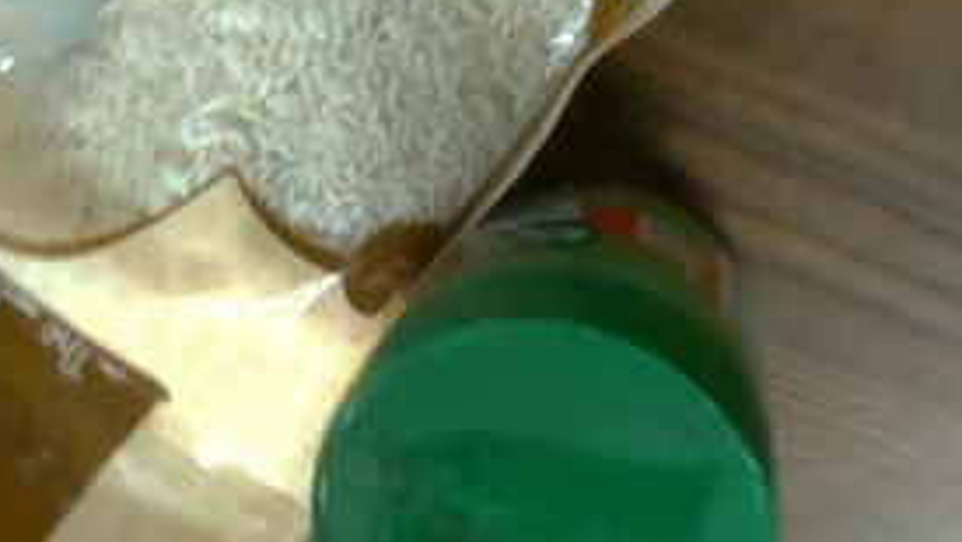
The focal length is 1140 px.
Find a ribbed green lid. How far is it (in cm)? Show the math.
Position in the image: (543, 484)
Edge pixels: (317, 515), (767, 474)
Span in pixels = √((767 - 317)² + (515 - 474)²) = 452 px
Real span ≈ 6.3 cm
Depth = focal length × real span / span in pixels = 1140 × 6.3 / 452 = 15.9 cm
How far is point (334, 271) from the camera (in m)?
0.210
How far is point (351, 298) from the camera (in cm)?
21.3
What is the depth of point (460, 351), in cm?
15.4
